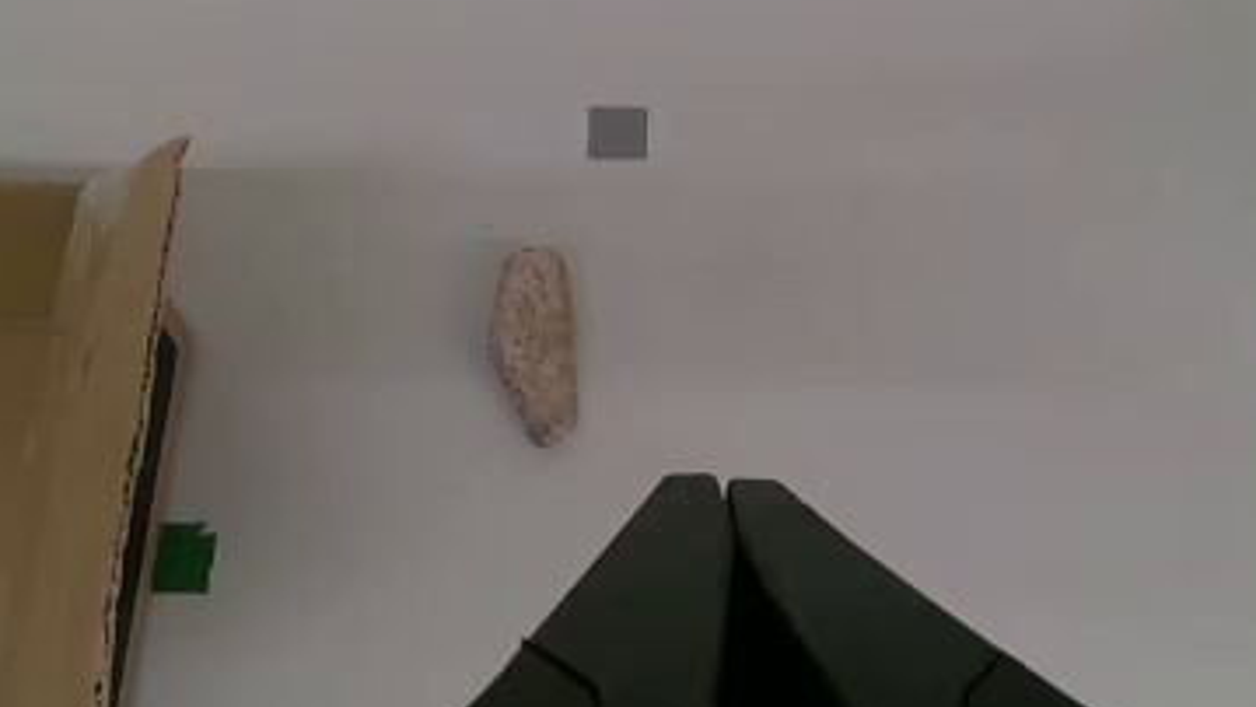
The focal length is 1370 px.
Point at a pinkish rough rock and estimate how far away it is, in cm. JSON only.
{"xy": [533, 313], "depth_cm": 48.8}
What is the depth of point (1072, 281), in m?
0.528
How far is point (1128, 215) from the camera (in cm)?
54.1
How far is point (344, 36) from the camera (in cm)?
58.4
